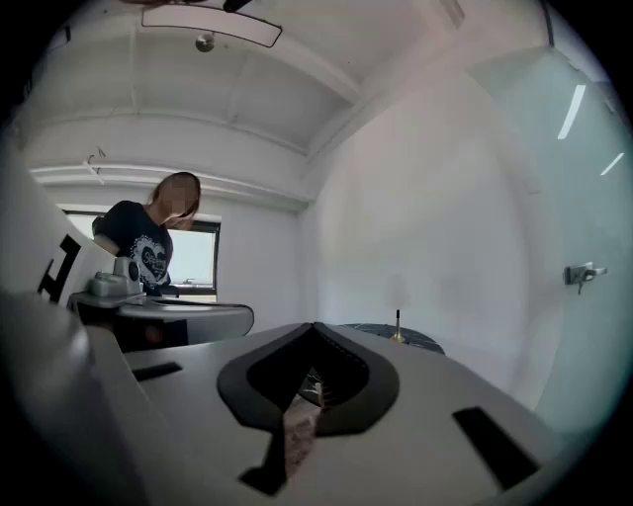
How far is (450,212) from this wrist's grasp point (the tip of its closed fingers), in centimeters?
100.8

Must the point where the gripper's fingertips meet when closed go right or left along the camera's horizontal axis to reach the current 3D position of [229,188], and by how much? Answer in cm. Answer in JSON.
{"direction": "left", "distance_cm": 92.9}

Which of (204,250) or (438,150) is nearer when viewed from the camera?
(438,150)

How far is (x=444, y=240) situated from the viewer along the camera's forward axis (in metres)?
0.713

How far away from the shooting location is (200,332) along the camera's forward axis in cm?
7.4

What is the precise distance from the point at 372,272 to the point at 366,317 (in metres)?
0.376

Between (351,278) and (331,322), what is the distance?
544 millimetres

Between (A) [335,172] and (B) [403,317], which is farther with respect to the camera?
(A) [335,172]

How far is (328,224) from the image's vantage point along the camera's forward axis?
1.597 metres

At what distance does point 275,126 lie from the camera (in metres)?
1.912

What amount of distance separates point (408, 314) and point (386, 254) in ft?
1.466

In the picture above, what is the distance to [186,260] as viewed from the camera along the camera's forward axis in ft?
5.215

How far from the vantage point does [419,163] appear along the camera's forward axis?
32.02 inches

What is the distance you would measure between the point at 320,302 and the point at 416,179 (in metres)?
1.459

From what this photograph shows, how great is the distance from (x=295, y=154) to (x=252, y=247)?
1.691m

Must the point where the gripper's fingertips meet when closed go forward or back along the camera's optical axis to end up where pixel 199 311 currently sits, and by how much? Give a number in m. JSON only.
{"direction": "back", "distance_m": 0.031}

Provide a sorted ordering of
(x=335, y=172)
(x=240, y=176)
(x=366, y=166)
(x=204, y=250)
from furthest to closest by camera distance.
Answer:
(x=204, y=250) → (x=335, y=172) → (x=240, y=176) → (x=366, y=166)

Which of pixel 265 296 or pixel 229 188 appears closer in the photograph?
pixel 229 188

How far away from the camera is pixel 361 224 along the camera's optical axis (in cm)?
123.3

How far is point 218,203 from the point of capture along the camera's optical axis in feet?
5.250

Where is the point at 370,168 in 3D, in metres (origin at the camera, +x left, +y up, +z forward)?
(-0.465, 0.730, 1.164)

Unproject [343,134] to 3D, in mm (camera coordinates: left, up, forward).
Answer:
(-313, 1375, 1475)

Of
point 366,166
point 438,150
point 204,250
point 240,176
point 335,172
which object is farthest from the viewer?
point 204,250

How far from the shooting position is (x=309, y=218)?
1936 mm

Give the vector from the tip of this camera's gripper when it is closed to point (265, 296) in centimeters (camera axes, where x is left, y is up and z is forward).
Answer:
(64.1, -51.4, 168.4)

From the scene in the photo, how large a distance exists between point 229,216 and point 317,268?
4.115 ft

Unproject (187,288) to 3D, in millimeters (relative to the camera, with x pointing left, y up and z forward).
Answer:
(1616, -449, 1498)
